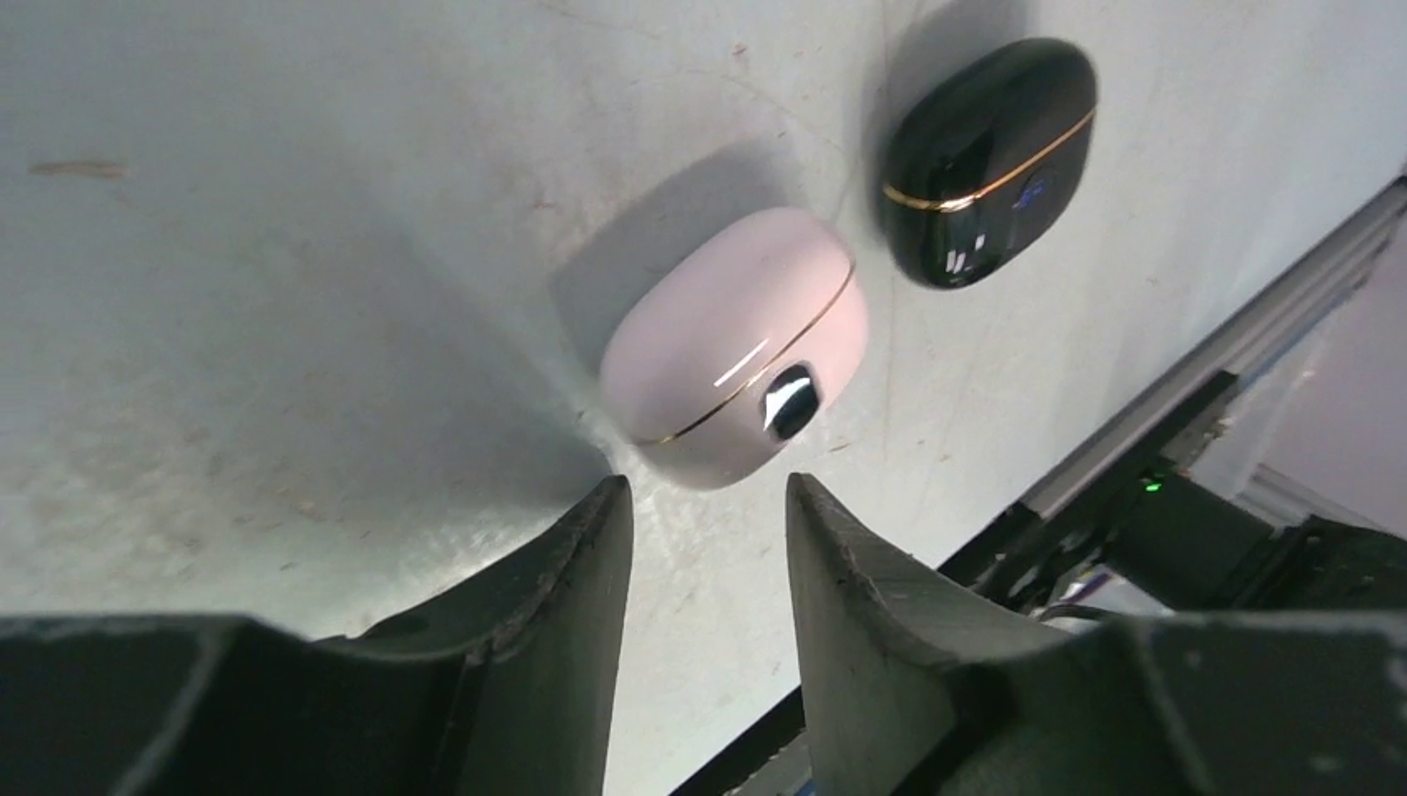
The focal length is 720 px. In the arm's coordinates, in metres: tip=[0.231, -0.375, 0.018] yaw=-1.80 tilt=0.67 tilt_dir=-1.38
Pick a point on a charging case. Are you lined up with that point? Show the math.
Charging case: pixel (989, 148)
Where the gripper would land if lowered vertically: (668, 457)
Error right in the image ≈ 0.062 m
Error up in the image ≈ 0.062 m
Image right, in the arm's axes = (cos(yaw), sin(yaw)) = (cos(-1.80), sin(-1.80)) = (-0.227, -0.974)
Image up, in the arm's axes = (-sin(yaw), cos(yaw)) = (0.974, -0.227)
Move = error right × image right + error up × image up = 0.062 × (-0.227, -0.974) + 0.062 × (0.974, -0.227) = (0.046, -0.074) m
Target = tip + move = (0.231, -0.375) + (0.046, -0.074) = (0.277, -0.449) m
Length of the move = √(0.046² + (-0.074)²) = 0.087 m
Lined up (within 0.02 m)? 0.087 ≥ 0.02, so no
